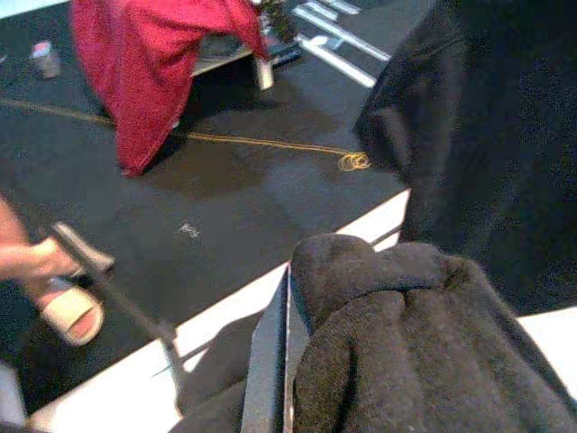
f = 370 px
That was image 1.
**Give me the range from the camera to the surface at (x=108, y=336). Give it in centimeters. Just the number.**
93.5

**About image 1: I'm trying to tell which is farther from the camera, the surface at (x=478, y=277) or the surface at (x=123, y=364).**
surface at (x=123, y=364)

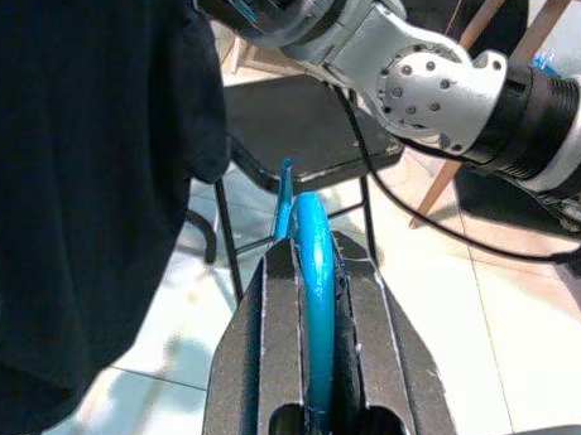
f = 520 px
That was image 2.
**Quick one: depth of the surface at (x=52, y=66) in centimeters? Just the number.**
43.2

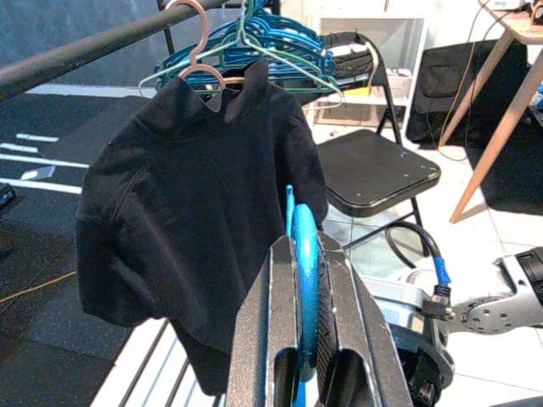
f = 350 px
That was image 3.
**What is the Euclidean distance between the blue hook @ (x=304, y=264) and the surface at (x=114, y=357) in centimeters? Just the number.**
110.0

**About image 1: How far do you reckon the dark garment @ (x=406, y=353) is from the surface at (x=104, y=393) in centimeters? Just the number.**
100.1

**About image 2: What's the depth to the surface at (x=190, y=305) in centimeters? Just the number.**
105.0

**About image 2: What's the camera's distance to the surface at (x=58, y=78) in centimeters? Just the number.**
44.4

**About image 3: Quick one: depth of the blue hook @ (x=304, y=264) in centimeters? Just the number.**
8.6

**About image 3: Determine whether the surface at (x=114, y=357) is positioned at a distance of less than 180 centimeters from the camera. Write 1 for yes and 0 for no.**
1

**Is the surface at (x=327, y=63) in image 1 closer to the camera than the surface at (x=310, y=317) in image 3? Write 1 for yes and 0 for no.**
0

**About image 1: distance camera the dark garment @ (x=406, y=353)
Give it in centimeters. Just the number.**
6.4

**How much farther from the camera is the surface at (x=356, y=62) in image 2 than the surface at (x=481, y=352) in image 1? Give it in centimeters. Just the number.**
19.6

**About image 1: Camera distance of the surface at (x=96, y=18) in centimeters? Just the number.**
128.3

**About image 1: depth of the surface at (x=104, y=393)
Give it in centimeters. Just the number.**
85.7

